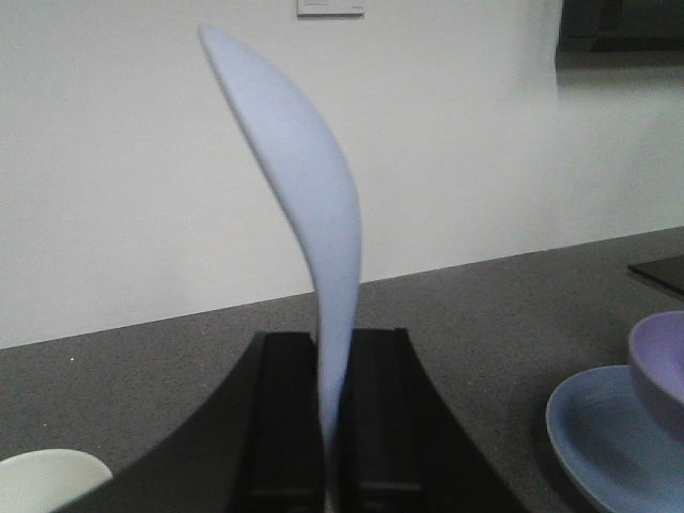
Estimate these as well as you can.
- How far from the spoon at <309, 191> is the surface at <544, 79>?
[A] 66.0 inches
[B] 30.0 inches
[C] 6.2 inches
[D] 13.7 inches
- [B] 30.0 inches
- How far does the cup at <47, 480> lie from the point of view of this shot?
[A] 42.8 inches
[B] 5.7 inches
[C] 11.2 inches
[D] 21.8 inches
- [C] 11.2 inches
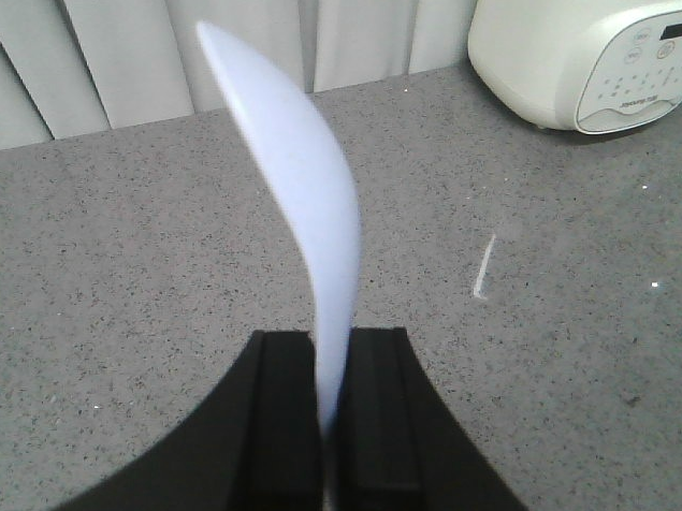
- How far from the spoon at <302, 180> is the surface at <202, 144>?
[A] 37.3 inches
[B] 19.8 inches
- [B] 19.8 inches
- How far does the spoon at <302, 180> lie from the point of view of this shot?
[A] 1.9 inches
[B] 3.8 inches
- [B] 3.8 inches
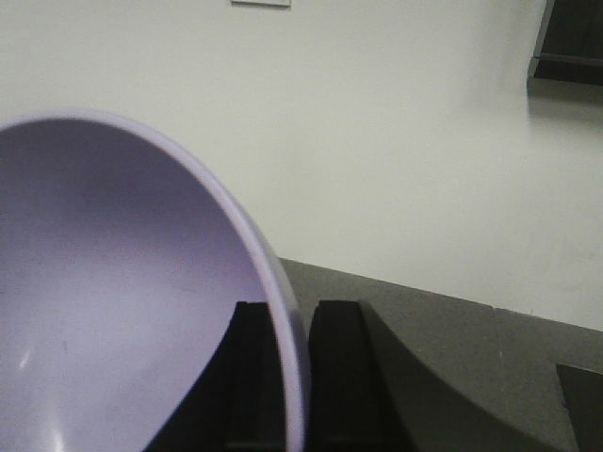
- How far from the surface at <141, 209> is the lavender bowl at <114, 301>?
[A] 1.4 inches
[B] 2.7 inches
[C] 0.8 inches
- [A] 1.4 inches
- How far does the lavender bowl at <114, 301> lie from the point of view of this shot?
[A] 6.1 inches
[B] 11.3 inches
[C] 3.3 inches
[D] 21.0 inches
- [A] 6.1 inches
